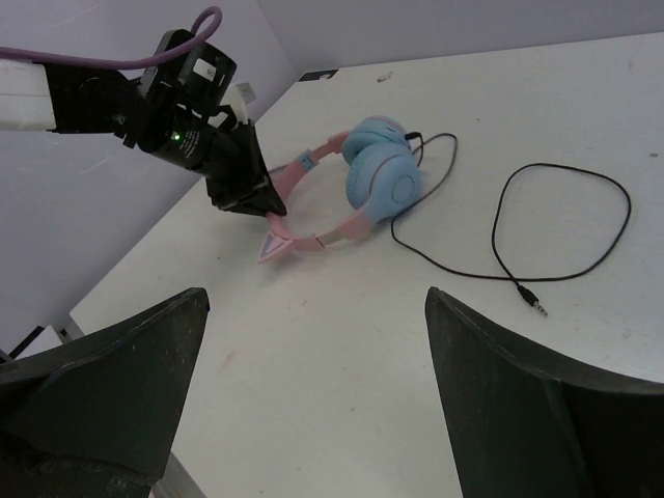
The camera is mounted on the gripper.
Which of the pink headband seen at (280, 241) or the headphones seen at (384, 182) could be slid left, as the camera sees it, without getting any closer to the other?
(1) the headphones
(2) the pink headband
Answer: (2) the pink headband
Sideways bump of the headphones seen at (384, 182) with the gripper: leading edge is right or left, camera view?
(1) right
(2) left
Answer: (1) right
